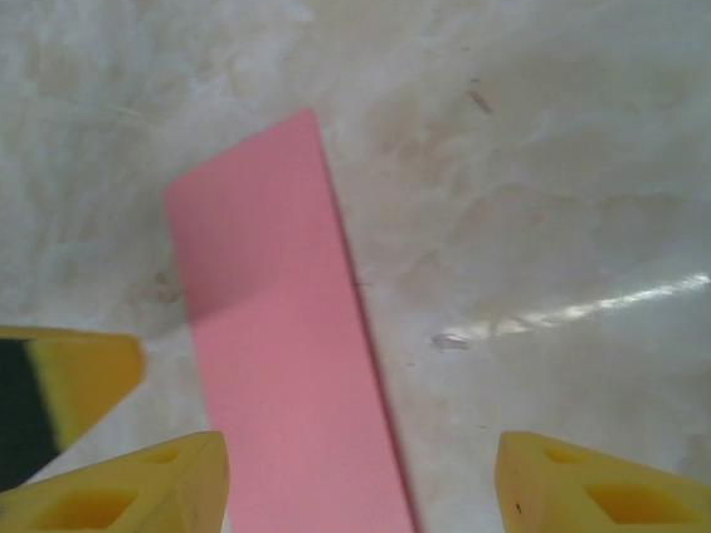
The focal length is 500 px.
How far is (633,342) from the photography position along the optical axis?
0.131 m

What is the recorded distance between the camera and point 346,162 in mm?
193

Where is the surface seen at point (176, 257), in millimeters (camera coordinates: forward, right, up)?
(265, -95, 5)

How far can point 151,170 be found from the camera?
0.282 metres

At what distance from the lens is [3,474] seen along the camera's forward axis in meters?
0.133

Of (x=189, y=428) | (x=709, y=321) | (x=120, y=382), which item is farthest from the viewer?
(x=189, y=428)

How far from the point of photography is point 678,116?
12.5 cm

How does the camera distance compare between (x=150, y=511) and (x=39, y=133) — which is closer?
(x=150, y=511)

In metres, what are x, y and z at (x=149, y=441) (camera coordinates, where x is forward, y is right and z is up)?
(0.281, -0.118, -0.100)

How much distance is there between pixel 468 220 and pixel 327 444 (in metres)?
0.105

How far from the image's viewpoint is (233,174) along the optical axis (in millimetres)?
236

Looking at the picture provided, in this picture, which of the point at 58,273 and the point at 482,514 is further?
the point at 58,273

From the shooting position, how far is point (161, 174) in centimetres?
27.5

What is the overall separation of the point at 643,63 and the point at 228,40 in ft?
0.607

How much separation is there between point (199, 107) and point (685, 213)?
0.220 metres

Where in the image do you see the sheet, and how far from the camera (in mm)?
(285, 363), 213 mm

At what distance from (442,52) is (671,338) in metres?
0.114

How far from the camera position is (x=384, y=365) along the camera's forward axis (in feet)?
0.593
